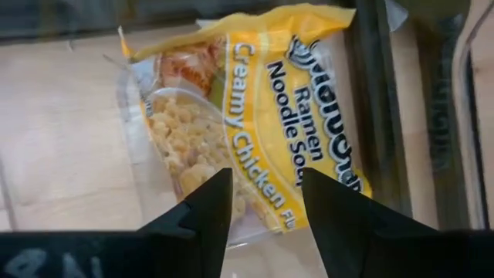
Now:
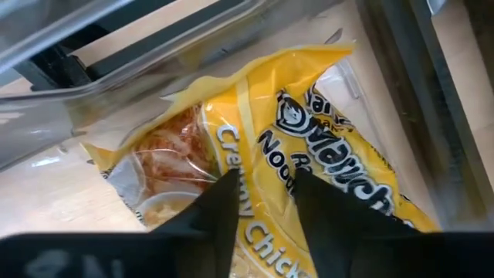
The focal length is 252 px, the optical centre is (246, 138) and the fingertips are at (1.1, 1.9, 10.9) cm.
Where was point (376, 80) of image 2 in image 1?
[343, 71]
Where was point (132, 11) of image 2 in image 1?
out of view
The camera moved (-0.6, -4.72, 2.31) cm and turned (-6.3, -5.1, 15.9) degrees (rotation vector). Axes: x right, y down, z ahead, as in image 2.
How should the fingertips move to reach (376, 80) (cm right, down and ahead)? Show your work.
Same point in image 1: (343, 71)
Lens distortion: small
Corrected for the turn = (343, 71) rotated by (6.3, 5.1, -15.9) degrees = (346, 8)
Disparity in y = 8 - 80 = -72 px
Pixels from centre = 8 - 138 = -130 px
Depth = (focal length * move down - pixels from centre * move ahead) / disparity = (252 * (-4.72) - (-130) * 2.31) / (-72) = (-1189.44 - (-300.3)) / (-72) = -889.14 / (-72) = 12.3 cm
Right of the camera = (x - centre x) * depth / focal length = (376 - 246) * 12.3 / 252 = 6.3 cm
Down from the camera = (y - centre y) * depth / focal length = (80 - 138) * 12.3 / 252 = -2.8 cm
Offset = (right, down, depth) - fingertips = (6.3, -2.8, 12.3) - (1.1, 1.9, 10.9) = (5.2, -4.7, 1.4) cm
Between the fingers? no
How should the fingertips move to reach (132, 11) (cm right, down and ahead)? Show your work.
Same point in image 1: out of view, so can't triangulate
Estimated depth: about 11.1 cm
Right of the camera = (x - centre x) * depth / focal length = (132 - 246) * 11.1 / 252 = -5.0 cm
Down from the camera = (y - centre y) * depth / focal length = (11 - 138) * 11.1 / 252 = -5.6 cm
Offset = (right, down, depth) - fingertips = (-5.0, -5.6, 11.1) - (1.1, 1.9, 10.9) = (-6.1, -7.5, 0.2) cm
Between the fingers? no
